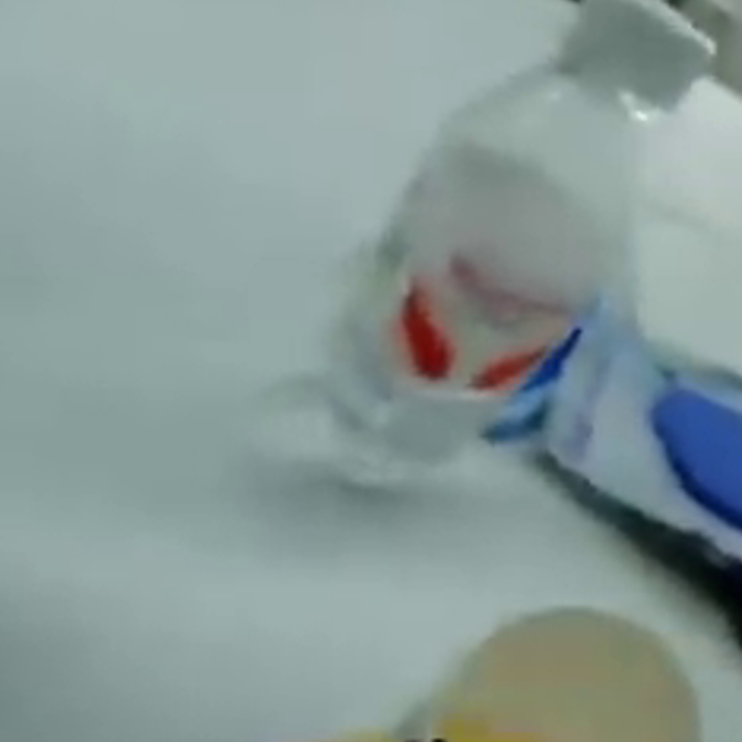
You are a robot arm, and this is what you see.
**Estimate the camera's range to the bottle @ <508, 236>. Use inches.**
~5.9 inches

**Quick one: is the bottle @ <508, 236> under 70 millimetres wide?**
yes

